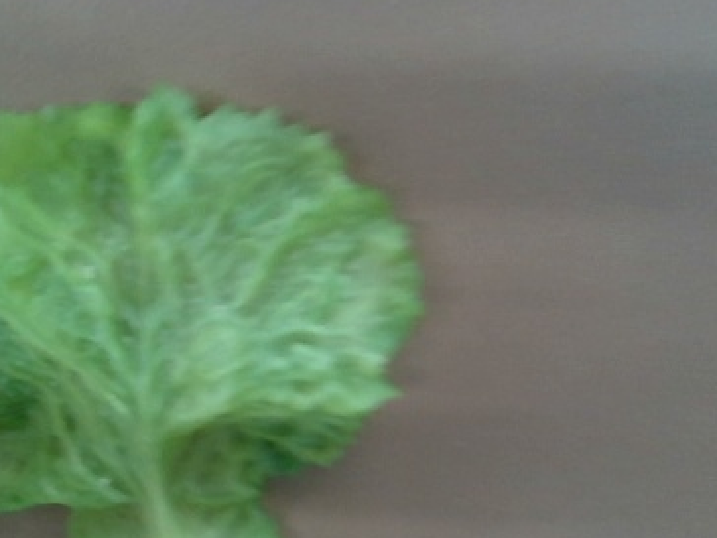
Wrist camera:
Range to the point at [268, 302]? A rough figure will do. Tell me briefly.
Maybe 174mm.

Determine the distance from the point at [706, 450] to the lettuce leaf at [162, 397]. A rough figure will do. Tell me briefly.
Around 149mm, point to point.

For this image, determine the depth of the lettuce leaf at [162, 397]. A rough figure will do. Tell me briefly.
172mm or so.

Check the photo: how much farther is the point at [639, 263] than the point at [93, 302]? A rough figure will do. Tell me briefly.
Something like 29mm.

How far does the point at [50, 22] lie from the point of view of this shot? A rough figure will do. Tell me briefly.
Estimated at 163mm.

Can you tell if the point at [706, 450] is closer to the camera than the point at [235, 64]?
no

